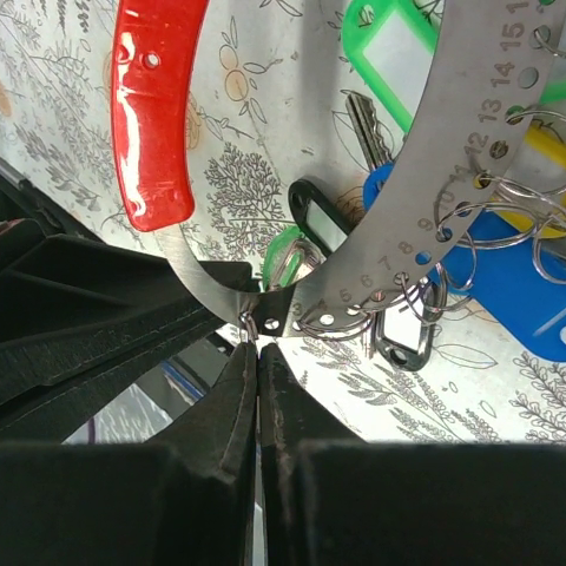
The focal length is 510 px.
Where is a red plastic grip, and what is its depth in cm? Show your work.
Location: (159, 26)
Edges: (111, 111), (184, 116)
Size in pixels = √((184 - 111)² + (116 - 111)²) = 73 px
Actual size ≈ 1.7 cm
Depth = focal length · actual size / size in pixels = 510 · 1.7 / 73 = 11.9 cm
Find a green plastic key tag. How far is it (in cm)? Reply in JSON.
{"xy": [388, 32], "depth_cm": 13.9}
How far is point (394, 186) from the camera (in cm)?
12.2
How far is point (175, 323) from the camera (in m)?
0.151
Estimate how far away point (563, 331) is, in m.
0.129
